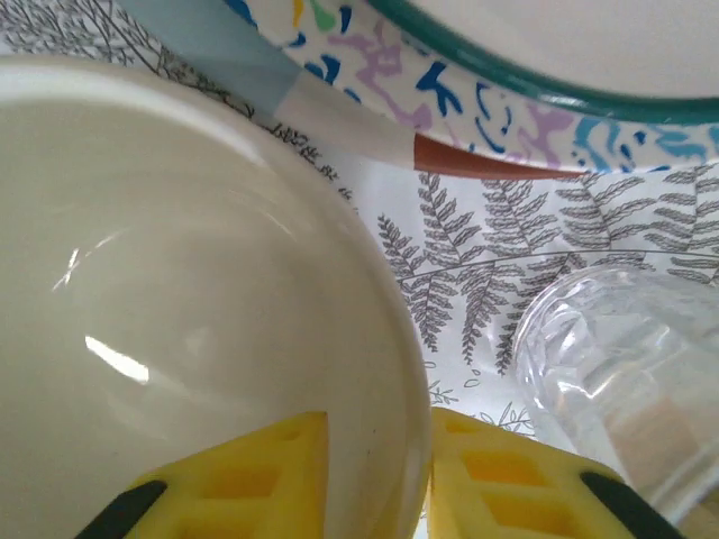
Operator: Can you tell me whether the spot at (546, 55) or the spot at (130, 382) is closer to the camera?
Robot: The spot at (546, 55).
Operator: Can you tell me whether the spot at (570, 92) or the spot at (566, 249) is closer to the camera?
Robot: The spot at (570, 92).
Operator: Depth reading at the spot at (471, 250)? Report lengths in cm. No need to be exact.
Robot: Approx. 13 cm.
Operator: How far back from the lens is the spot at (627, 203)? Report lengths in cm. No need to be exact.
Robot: Approx. 13 cm.
